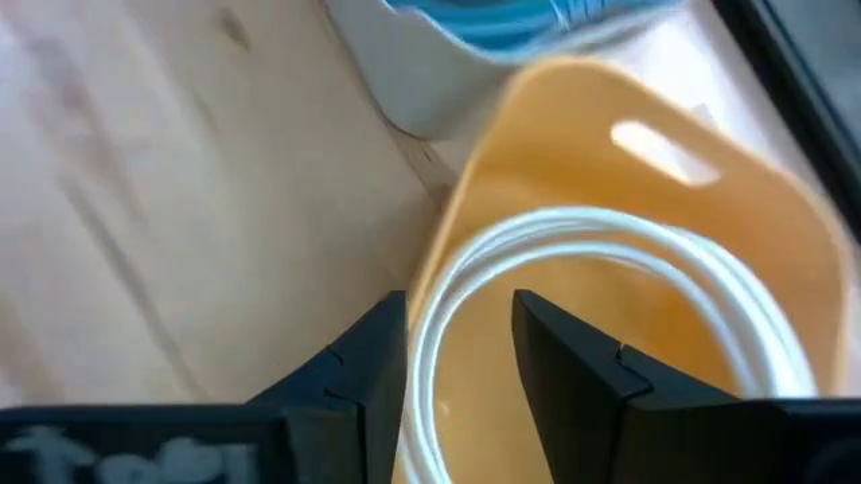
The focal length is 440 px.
Measured left/right from the fingertips, the yellow bin at <592, 135> sits 5.4 cm right.
In the gripper's forward direction, the gap from the tips to the yellow bin at <592, 135> measures 7.9 cm.
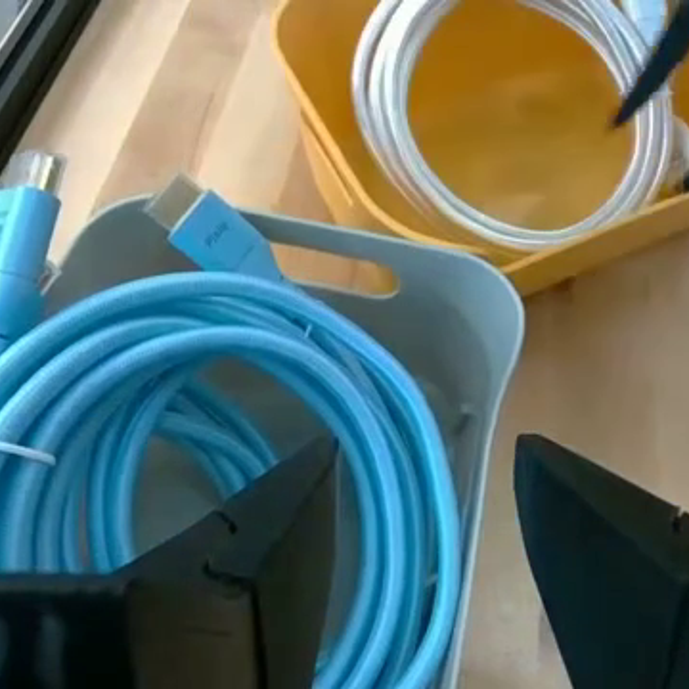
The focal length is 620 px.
Measured left/right from the fingertips, the grey bin at <487, 383> sits 2.7 cm right.
In the gripper's forward direction, the gap from the tips to the grey bin at <487, 383> measures 8.4 cm.
